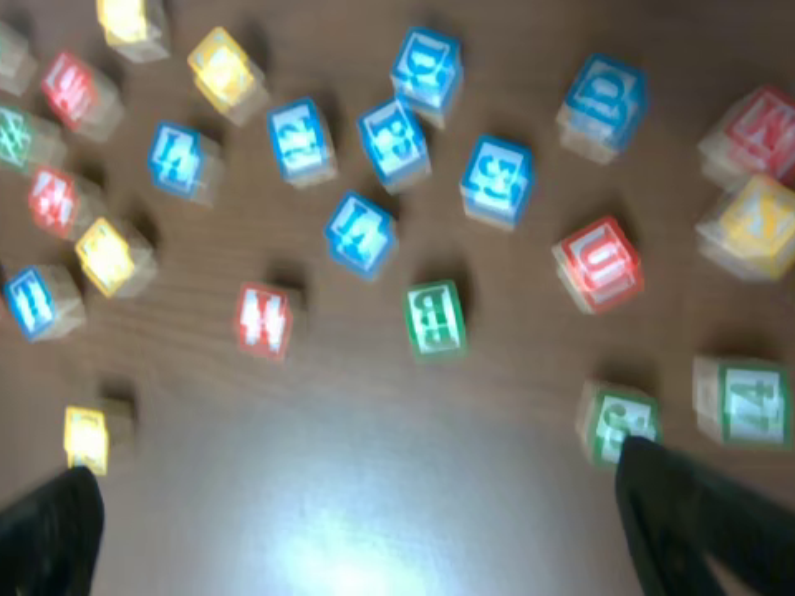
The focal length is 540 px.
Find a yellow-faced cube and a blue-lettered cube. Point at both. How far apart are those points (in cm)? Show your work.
Yellow-faced cube: at (86, 439), depth ~ 35.0 cm
Blue-lettered cube: at (605, 105), depth ~ 27.4 cm
Offset in the image plane ~ 35.8 cm
Depth offset = 35.0 - 27.4 = 7.6 cm
Straight-line distance = sqrt(offset in the image plane**2 + depth offset**2) = sqrt(35.8**2 + 7.6**2) = 36.6 cm
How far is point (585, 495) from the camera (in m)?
0.309
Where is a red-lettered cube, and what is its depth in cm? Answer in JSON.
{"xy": [761, 141], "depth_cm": 26.0}
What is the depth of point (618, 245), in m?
0.275
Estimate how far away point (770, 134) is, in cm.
25.9
